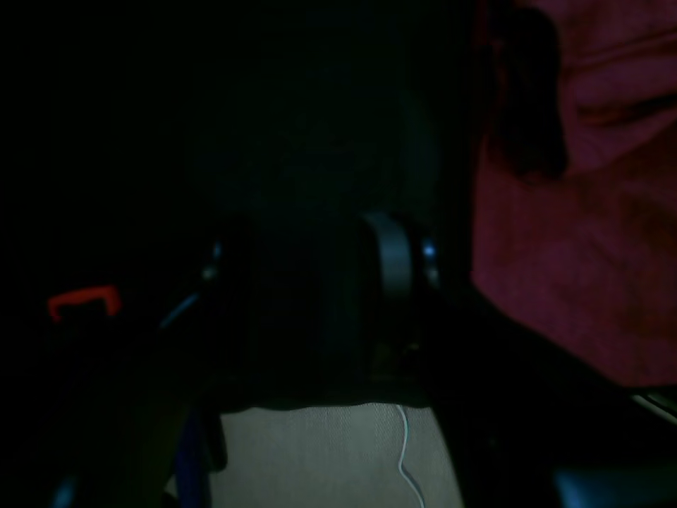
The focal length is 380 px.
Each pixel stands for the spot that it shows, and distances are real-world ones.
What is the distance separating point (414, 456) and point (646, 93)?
100.4cm

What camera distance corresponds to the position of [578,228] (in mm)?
165

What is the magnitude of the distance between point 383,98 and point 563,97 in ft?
0.218

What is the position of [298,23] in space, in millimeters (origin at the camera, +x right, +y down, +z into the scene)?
(-16, -91, 152)

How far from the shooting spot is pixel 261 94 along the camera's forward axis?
155 millimetres

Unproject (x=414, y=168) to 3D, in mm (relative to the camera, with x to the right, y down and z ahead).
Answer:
(31, -35, 160)

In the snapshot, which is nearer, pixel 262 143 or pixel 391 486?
pixel 262 143

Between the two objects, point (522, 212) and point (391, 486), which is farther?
point (391, 486)

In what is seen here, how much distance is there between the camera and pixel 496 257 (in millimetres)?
165

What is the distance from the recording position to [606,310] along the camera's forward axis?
6.64 inches

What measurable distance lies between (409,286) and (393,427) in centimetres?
98.1

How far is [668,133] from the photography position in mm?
160

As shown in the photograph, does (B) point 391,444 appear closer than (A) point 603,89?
No

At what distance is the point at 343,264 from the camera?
0.165 m

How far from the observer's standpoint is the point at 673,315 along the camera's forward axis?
0.169 meters

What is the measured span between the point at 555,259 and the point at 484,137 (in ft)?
0.193

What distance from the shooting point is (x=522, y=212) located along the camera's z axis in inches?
6.41

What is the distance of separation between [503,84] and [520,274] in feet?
0.250

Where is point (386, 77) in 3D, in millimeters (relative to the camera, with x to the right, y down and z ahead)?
(19, -70, 155)

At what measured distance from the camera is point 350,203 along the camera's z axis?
0.529 feet
